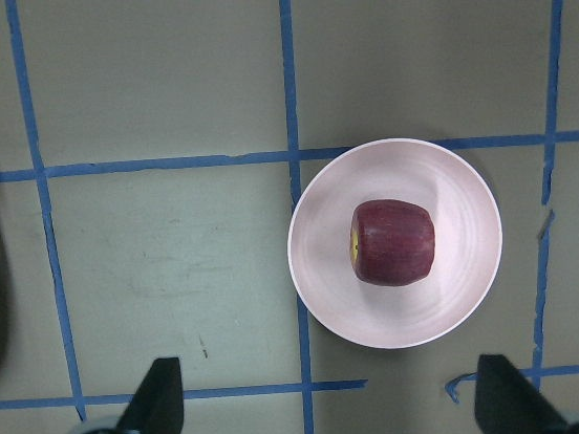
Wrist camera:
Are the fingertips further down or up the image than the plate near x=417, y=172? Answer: Down
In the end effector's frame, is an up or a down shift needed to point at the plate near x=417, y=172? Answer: Up
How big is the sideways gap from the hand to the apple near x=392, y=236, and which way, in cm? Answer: 6.4 cm to the right
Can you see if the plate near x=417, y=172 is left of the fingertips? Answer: No
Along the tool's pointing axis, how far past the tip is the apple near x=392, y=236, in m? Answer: Roughly 0.245 m
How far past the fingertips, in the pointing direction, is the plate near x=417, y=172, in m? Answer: Roughly 0.317 m
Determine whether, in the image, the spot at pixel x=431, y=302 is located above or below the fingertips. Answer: Above
